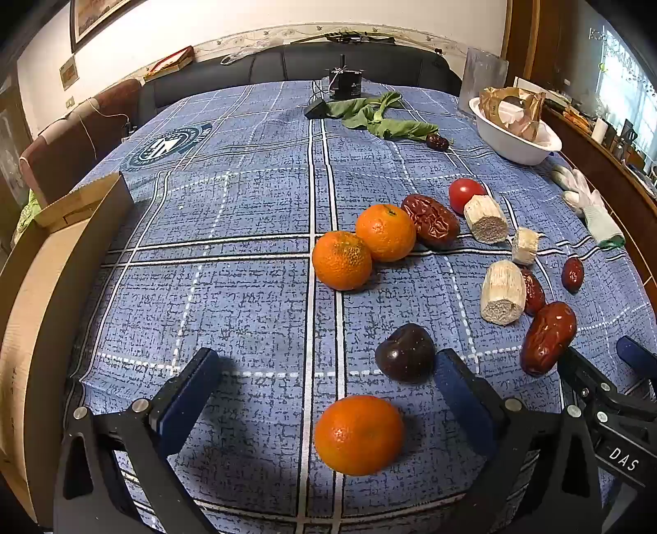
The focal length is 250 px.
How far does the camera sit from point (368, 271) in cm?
12.9

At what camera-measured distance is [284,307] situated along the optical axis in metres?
0.13

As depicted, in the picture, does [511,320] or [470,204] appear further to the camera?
[470,204]

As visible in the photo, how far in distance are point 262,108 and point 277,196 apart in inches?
11.02

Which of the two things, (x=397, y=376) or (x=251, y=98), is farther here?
(x=251, y=98)

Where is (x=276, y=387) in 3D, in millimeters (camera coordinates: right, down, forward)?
(-23, 50, 105)

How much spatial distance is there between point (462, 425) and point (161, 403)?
10.5cm

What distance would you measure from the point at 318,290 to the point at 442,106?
1.518 ft

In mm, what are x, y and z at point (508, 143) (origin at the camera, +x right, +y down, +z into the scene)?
(229, -168, 225)

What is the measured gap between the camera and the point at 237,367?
0.362 feet

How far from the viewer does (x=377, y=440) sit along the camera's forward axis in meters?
0.07

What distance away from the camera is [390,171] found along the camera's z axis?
8.18 inches

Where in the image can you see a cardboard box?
(45, 288)

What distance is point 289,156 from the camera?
222 millimetres

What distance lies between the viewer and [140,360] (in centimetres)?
10.7

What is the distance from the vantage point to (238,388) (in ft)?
0.34

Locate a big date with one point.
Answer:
(547,338)

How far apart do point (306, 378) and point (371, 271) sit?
0.210 feet

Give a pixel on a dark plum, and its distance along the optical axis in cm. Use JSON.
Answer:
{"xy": [406, 352], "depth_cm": 9.7}

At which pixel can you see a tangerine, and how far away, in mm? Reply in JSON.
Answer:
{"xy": [359, 434], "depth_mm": 72}

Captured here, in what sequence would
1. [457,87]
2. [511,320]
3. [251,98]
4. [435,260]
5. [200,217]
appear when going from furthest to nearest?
1. [457,87]
2. [251,98]
3. [200,217]
4. [435,260]
5. [511,320]

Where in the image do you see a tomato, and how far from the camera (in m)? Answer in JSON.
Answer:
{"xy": [465, 194], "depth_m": 0.162}
